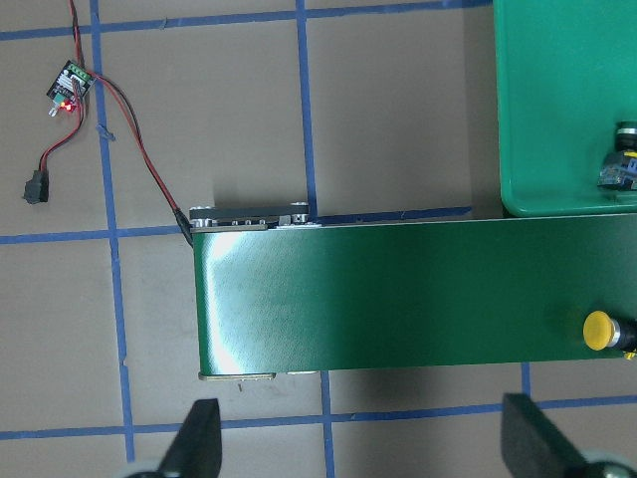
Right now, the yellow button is 39.8 cm from the gripper tips.
